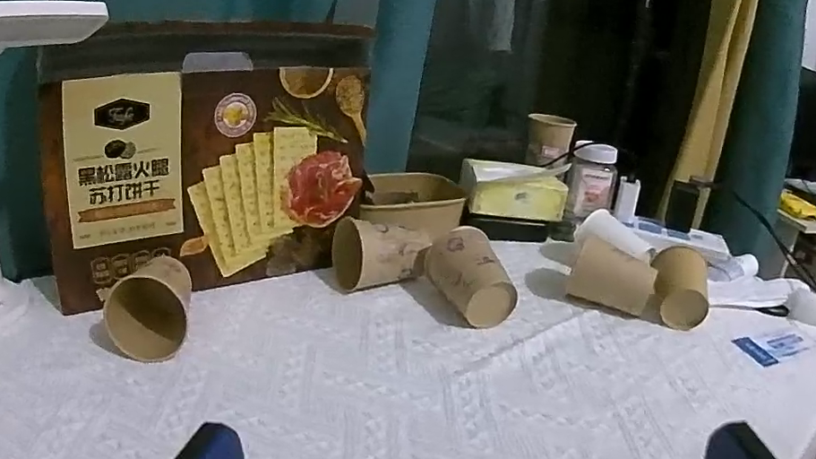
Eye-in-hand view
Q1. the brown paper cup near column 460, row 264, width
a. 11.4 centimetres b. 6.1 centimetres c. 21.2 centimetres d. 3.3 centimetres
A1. b.

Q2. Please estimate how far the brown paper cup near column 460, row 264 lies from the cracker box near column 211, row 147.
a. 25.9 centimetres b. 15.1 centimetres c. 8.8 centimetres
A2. a.

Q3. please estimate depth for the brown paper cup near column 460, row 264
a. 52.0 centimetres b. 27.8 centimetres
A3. a.

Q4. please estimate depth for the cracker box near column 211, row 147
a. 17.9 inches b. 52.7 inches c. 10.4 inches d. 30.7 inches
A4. a.

